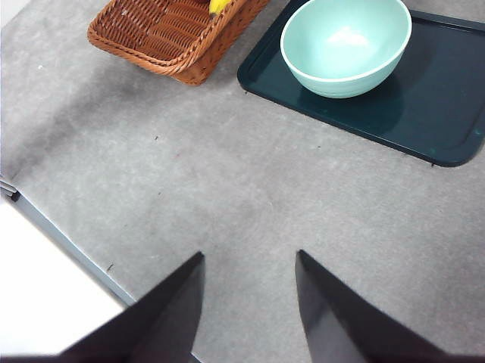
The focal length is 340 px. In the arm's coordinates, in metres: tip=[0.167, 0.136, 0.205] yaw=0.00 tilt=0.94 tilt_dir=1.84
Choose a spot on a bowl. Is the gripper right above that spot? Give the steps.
Bowl: pixel (345, 48)
Where the gripper would land: (324, 326)
Error right in the image: about 0.053 m
Error up in the image: about 0.279 m
Image right, in the arm's axes = (cos(yaw), sin(yaw)) = (cos(0.00), sin(0.00)) = (1.000, 0.000)
Image up, in the arm's axes = (-sin(yaw), cos(yaw)) = (0.000, 1.000)
Move = error right * image right + error up * image up = 0.053 * (1.000, 0.000) + 0.279 * (0.000, 1.000) = (0.053, 0.279) m
New position = tip + move = (0.167, 0.136) + (0.053, 0.279) = (0.220, 0.415) m
Length of the move = sqrt(0.053^2 + 0.279^2) = 0.284 m
Lined up (within 0.02 m)? 0.284 >= 0.02, so no
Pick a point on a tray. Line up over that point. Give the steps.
Tray: pixel (424, 105)
Where the gripper would land: (324, 326)
Error right in the image: about 0.115 m
Error up in the image: about 0.192 m
Image right, in the arm's axes = (cos(yaw), sin(yaw)) = (cos(0.00), sin(0.00)) = (1.000, 0.000)
Image up, in the arm's axes = (-sin(yaw), cos(yaw)) = (0.000, 1.000)
Move = error right * image right + error up * image up = 0.115 * (1.000, 0.000) + 0.192 * (0.000, 1.000) = (0.115, 0.192) m
New position = tip + move = (0.167, 0.136) + (0.115, 0.192) = (0.282, 0.328) m
Length of the move = sqrt(0.115^2 + 0.192^2) = 0.224 m
Already lined up (within 0.02 m)? 0.224 >= 0.02, so no
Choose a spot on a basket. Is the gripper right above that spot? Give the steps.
Basket: pixel (174, 34)
Where the gripper would land: (324, 326)
Error right in the image: about -0.166 m
Error up in the image: about 0.381 m
Image right, in the arm's axes = (cos(yaw), sin(yaw)) = (cos(0.00), sin(0.00)) = (1.000, 0.000)
Image up, in the arm's axes = (-sin(yaw), cos(yaw)) = (0.000, 1.000)
Move = error right * image right + error up * image up = -0.166 * (1.000, 0.000) + 0.381 * (0.000, 1.000) = (-0.166, 0.381) m
New position = tip + move = (0.167, 0.136) + (-0.166, 0.381) = (0.001, 0.517) m
Length of the move = sqrt((-0.166)^2 + 0.381^2) = 0.416 m
Lined up (within 0.02 m)? 0.416 >= 0.02, so no
